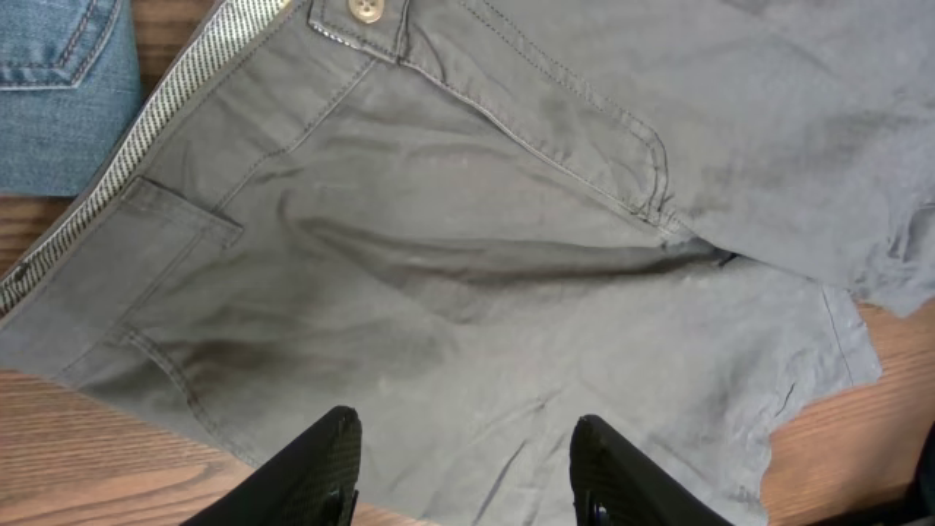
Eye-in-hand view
To tow the light-blue cloth located at 69,66 further from the centre of the photo, which side of it should the rope be tied to, right or left? Format: JSON
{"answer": "left"}

If the camera panned left, would the light-blue cloth located at 69,66's distance from the centre of the view grow? Format: JSON
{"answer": "no"}

If the left half of the photo were blacked out, could you still see the pocket located at 151,227? Format: JSON
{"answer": "no"}

